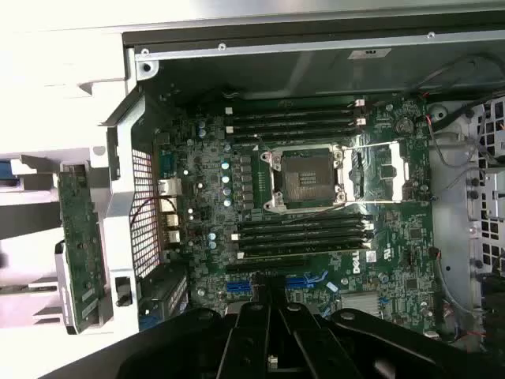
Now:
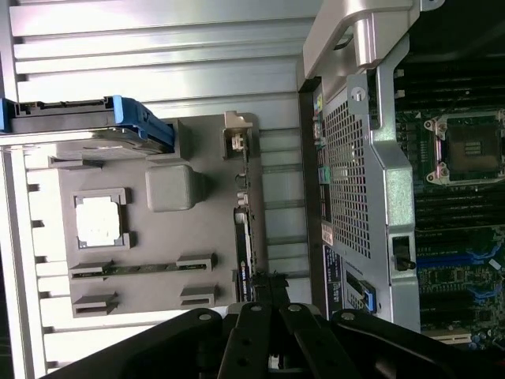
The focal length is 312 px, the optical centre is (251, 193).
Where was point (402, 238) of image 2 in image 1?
[125, 278]
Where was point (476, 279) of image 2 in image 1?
[315, 300]
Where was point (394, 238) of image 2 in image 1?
[116, 278]
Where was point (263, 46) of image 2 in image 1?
hidden
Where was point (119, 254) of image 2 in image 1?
out of view
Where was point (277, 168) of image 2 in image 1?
hidden
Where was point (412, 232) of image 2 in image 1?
[132, 273]
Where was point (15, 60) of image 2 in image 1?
out of view
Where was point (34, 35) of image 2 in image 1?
out of view
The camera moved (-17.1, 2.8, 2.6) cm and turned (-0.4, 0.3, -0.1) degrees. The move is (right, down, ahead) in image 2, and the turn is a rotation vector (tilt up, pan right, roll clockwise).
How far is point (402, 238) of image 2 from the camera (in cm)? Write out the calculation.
In image 1: (125, 278)
Lens distortion: small
Corrected for the turn = (125, 278) rotated by (0.4, -0.3, 0.1) degrees = (123, 276)
Disparity in x = 123 - 402 = -279 px
Pixels from centre = 123 - 251 = -128 px
Depth = (focal length * move right - pixels from centre * move ahead) / disparity = (312 * (-17.1) - (-128) * 2.6) / (-279) = (-5335.2 - (-332.8)) / (-279) = -5002.4 / (-279) = 17.9 cm
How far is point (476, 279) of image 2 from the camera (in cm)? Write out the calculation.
In image 1: (315, 300)
Lens distortion: small
Corrected for the turn = (315, 300) rotated by (0.4, -0.3, 0.1) degrees = (313, 298)
Disparity in x = 313 - 476 = -163 px
Pixels from centre = 313 - 251 = 62 px
Depth = (focal length * move right - pixels from centre * move ahead) / disparity = (312 * (-17.1) - 62 * 2.6) / (-163) = (-5335.2 - 161.2) / (-163) = -5496.4 / (-163) = 33.7 cm
